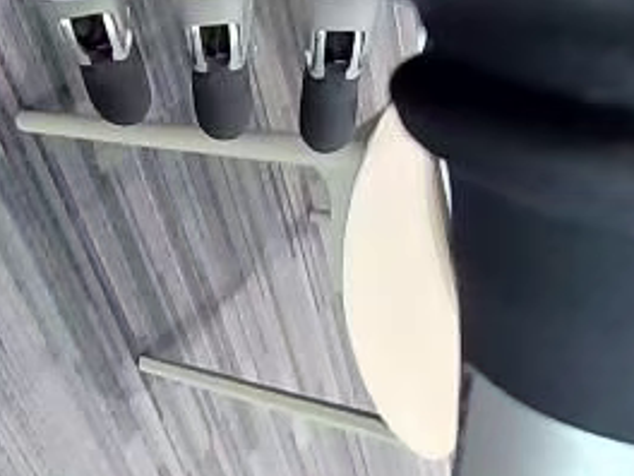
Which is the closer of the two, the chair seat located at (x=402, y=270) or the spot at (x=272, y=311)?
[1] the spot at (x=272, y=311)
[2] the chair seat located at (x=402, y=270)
2
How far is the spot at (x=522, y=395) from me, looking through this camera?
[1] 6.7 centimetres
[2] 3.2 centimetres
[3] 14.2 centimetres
1
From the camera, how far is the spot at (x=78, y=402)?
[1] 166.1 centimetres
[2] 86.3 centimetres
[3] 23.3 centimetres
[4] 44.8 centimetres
2
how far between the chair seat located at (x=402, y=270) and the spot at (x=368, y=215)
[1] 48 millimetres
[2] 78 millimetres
2
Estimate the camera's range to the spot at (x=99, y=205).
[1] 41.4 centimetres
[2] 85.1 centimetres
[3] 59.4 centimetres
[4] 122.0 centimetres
2
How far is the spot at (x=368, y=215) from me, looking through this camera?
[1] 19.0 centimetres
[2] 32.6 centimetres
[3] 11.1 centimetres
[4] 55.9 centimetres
4
